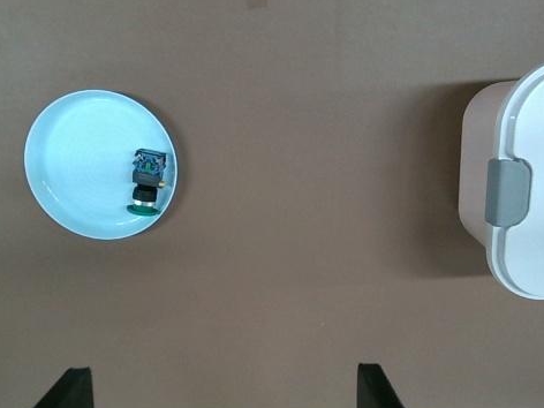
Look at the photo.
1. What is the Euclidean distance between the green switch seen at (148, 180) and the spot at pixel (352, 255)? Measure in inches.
11.1 in.
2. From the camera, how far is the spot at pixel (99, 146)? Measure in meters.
0.545 m.
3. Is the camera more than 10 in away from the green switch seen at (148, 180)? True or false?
True.
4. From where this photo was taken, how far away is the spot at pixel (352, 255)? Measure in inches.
23.6 in.
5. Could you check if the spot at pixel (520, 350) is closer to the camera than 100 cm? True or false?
True.
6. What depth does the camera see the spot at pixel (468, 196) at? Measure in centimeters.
52.6 cm.
